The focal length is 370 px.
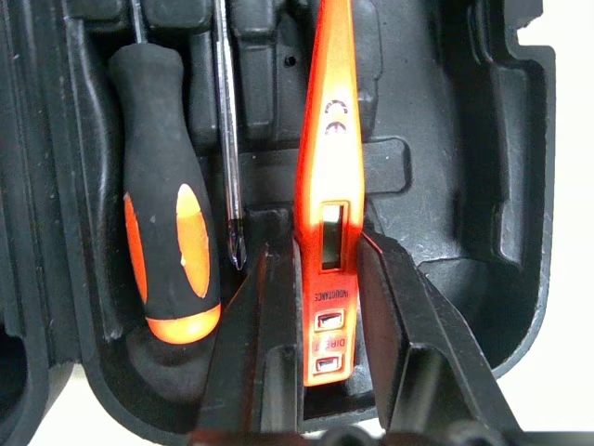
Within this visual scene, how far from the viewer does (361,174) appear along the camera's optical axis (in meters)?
0.09

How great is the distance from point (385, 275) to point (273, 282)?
0.02 m

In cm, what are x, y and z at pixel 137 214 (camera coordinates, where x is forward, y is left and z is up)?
(9.9, 4.3, 0.3)

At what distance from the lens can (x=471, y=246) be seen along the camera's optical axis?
0.14 meters

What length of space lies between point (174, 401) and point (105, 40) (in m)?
0.11

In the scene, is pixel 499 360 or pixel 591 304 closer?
pixel 499 360

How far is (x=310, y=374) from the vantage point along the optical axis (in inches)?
4.30

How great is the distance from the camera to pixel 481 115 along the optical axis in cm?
12.4

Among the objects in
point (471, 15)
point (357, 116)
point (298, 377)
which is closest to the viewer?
point (298, 377)

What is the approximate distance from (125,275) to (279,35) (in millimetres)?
87

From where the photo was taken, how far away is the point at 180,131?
0.335 feet

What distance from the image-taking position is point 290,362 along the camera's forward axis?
0.06 metres

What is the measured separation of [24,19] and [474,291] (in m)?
0.16

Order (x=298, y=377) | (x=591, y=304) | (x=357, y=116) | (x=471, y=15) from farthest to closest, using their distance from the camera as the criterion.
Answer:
(x=591, y=304)
(x=471, y=15)
(x=357, y=116)
(x=298, y=377)

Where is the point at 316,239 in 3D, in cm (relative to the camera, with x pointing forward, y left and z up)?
(9.2, -0.5, -0.4)

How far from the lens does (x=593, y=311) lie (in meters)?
0.16

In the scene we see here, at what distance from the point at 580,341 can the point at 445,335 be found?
139 mm

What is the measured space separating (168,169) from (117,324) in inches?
1.92

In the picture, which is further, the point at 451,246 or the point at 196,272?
the point at 451,246

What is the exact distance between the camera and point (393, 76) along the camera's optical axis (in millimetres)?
128

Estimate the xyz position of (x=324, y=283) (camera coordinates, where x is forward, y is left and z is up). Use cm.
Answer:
(9.8, -0.8, -1.6)

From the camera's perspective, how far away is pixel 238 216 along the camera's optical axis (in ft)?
0.37
